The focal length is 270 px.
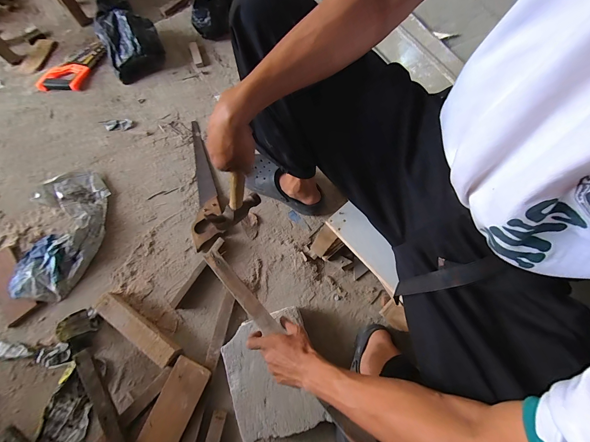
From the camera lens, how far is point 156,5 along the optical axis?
3.653ft

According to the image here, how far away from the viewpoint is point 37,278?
724mm

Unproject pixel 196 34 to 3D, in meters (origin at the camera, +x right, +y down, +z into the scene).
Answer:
(-0.362, -0.689, 0.996)

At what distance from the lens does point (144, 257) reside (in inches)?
30.20

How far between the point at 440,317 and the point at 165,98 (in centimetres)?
99.9

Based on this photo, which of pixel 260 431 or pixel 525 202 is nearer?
pixel 525 202

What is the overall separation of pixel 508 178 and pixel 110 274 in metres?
0.879

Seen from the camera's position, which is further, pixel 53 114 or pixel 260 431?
pixel 53 114

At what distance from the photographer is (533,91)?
19.5 centimetres

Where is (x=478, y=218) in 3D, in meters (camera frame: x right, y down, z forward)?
(0.196, -0.003, 0.284)

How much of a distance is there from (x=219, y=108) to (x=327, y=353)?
59.6cm

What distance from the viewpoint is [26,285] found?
2.356 feet

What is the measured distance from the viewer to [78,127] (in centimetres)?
88.5

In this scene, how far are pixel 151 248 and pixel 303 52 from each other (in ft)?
2.210

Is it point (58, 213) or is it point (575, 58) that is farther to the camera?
point (58, 213)

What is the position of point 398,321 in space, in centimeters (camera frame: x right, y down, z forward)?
(22.9, 22.0, 59.6)

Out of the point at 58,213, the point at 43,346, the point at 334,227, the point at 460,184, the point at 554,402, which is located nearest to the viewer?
the point at 554,402

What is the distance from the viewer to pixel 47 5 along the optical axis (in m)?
1.080

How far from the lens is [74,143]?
87.0 cm

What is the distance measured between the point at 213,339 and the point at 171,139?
614 millimetres

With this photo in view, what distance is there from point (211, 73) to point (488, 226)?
0.990 metres

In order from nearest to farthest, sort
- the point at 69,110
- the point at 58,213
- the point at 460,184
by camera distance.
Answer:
the point at 460,184 → the point at 58,213 → the point at 69,110

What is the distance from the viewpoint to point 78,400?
26.25 inches
